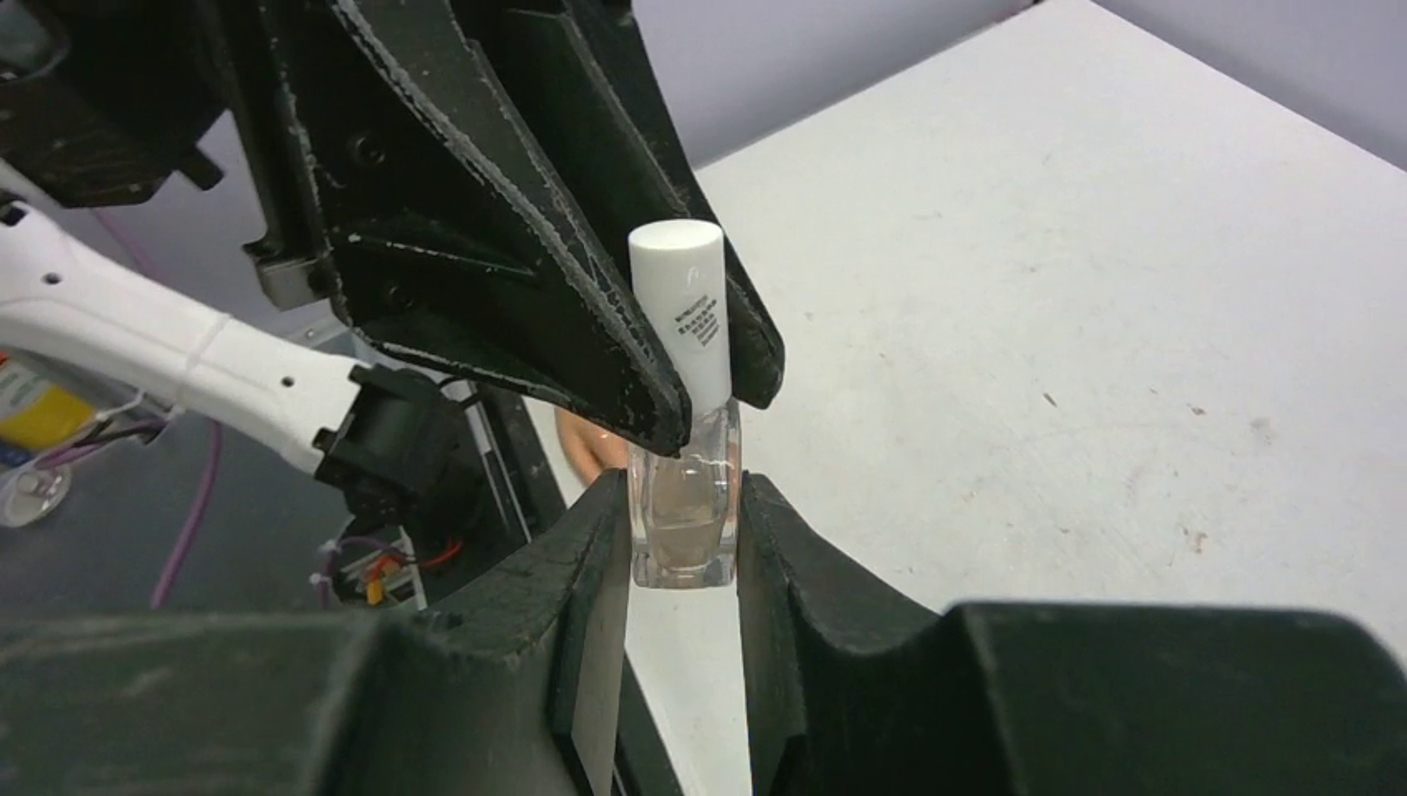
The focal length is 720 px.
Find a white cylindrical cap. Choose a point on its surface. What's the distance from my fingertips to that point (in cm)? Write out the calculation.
Where the fingertips would meet: pixel (683, 485), depth ≈ 14.9 cm
White cylindrical cap: pixel (676, 247), depth ≈ 11.1 cm
Forward = object depth - fingertip depth = 11.1 - 14.9 = -3.8 cm
Right of the fingertips ≈ 0.0 cm
Down from the fingertips ≈ -4.1 cm
Distance = √(forward² + right² + down²) = √((-3.8)² + 0.0² + (-4.1)²) = 5.6 cm
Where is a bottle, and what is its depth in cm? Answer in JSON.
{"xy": [686, 485], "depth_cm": 13.0}
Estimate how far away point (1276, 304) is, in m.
0.520
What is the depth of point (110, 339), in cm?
38.2
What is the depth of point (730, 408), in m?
0.129
